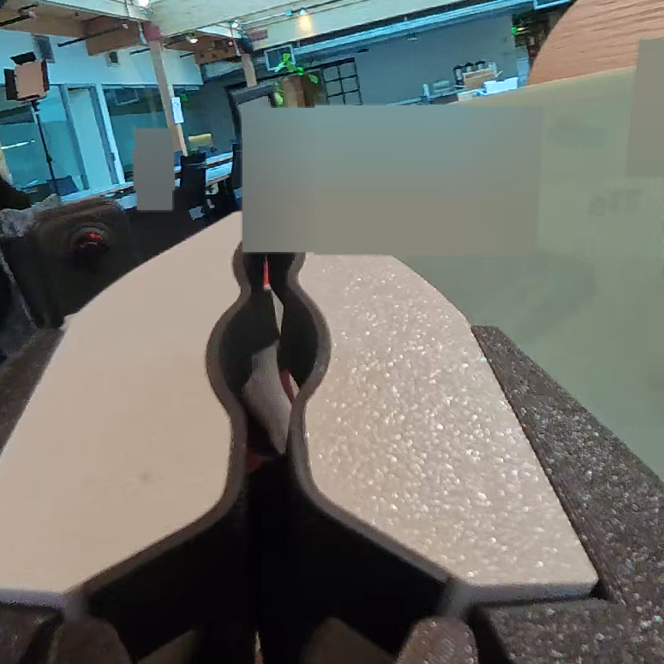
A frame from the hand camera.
- Camera-to-spot at pixel (513, 412) range?
- 86 millimeters
- Find the distance between the spot at pixel (451, 433) and the camera.
- 82 millimeters
- Estimate how far from the lens the spot at pixel (315, 457) is.
- 78 millimeters
- I'm trying to figure out if the spot at pixel (464, 330) or the spot at pixel (25, 508) is closer to the camera. Which?
- the spot at pixel (25, 508)
